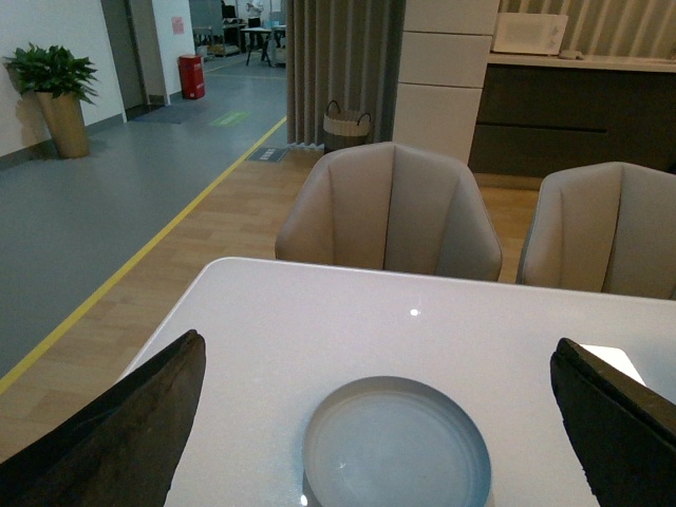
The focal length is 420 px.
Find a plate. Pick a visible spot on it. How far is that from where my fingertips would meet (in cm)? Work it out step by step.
Where the fingertips would meet: pixel (374, 348), depth ≈ 10.2 cm
Plate: pixel (396, 444), depth ≈ 46.6 cm
Forward = object depth − fingertip depth = 46.6 − 10.2 = 36.4 cm
Right of the fingertips ≈ 5.7 cm
Down from the fingertips ≈ 18.3 cm
Distance = √(forward² + right² + down²) = √(36.4² + 5.7² + 18.3²) = 41.1 cm
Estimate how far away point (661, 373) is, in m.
0.589
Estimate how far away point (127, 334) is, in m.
1.699
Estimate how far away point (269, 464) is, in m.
0.454
